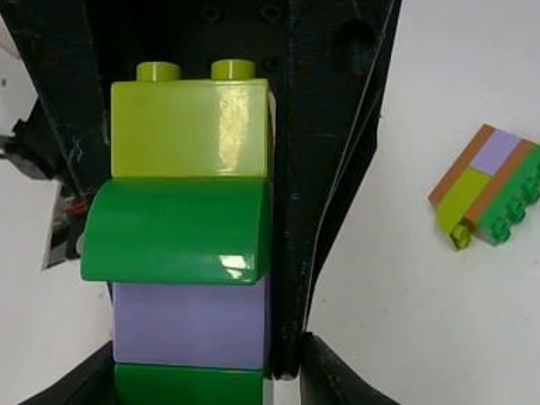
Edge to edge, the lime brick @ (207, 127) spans 1.8 centimetres.
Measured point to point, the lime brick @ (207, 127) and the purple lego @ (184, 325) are 4.0 centimetres apart.
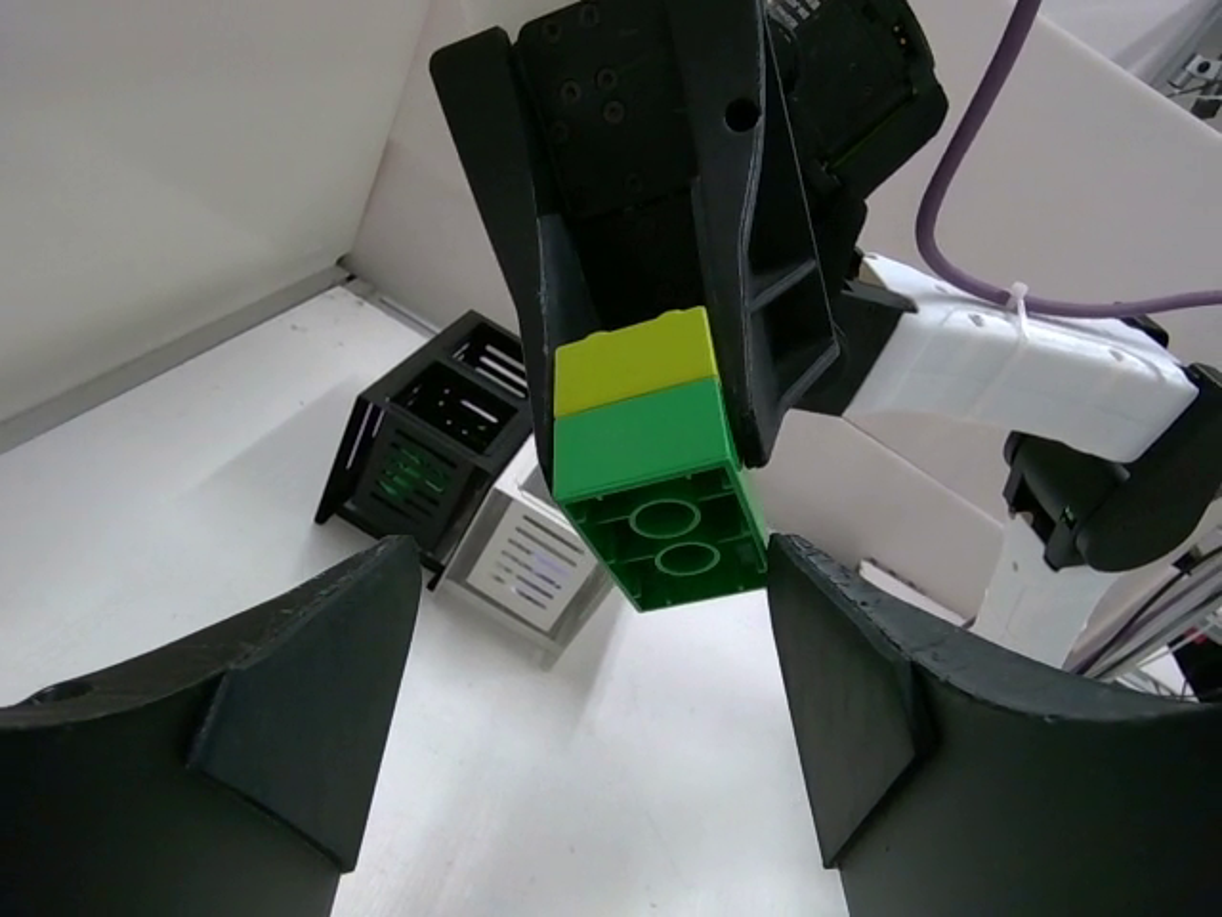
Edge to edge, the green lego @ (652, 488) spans 3.2 centimetres.
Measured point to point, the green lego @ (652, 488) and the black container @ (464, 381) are 46.9 centimetres apart.
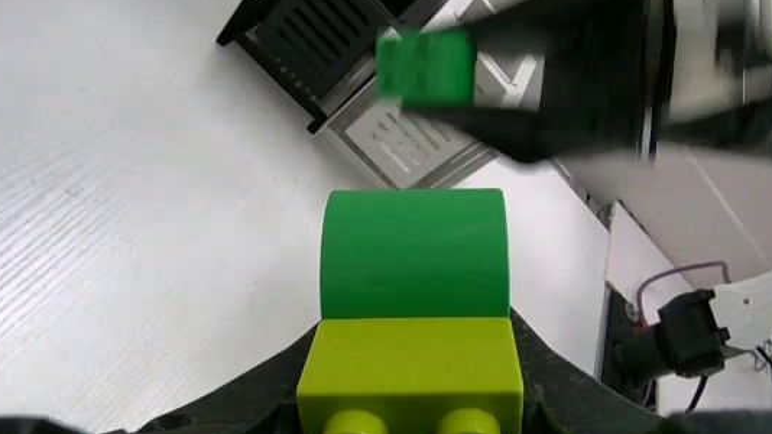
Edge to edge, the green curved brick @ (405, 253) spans 3.1 centimetres.
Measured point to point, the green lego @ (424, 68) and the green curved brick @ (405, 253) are 20.7 centimetres apart.
